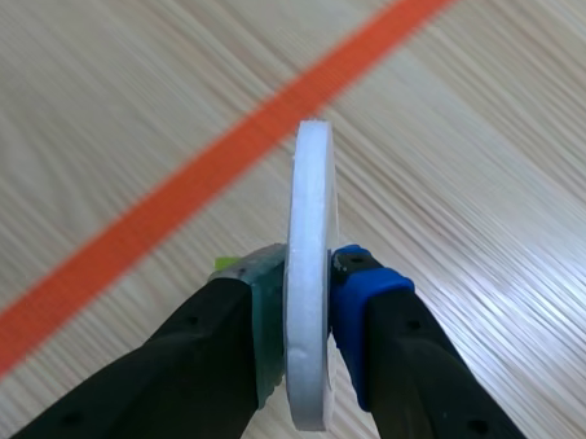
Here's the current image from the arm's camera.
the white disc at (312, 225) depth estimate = 9.8 centimetres
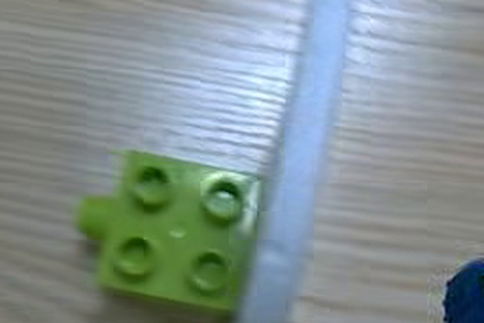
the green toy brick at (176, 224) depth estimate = 15.6 centimetres
